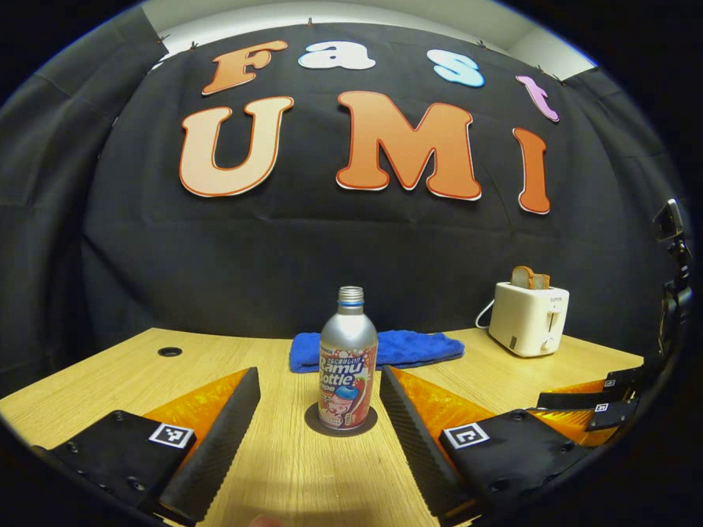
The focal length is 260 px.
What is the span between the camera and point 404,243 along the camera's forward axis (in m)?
0.55

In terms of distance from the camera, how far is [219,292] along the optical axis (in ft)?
1.64

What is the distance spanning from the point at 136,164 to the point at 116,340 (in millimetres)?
577

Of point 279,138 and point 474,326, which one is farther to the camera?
point 474,326

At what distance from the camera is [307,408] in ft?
0.89

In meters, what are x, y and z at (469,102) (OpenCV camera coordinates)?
(0.381, -0.540, 0.539)

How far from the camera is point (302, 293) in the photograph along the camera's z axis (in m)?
0.53

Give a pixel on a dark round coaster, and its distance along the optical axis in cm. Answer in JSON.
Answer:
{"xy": [316, 420], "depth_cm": 24.2}

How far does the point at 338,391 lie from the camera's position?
0.21 meters

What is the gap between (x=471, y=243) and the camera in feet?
1.93

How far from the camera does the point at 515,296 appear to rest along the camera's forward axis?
47.2 centimetres

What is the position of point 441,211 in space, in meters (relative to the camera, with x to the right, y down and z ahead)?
(0.214, -0.138, 0.552)

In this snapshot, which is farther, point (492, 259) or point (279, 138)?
point (492, 259)

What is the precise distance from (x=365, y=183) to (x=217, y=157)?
0.35 metres

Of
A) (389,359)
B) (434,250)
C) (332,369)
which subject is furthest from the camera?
(434,250)

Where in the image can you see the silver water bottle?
(347, 364)

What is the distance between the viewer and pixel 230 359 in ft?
1.31

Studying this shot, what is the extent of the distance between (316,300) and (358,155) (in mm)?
373

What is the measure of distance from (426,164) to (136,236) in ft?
2.39
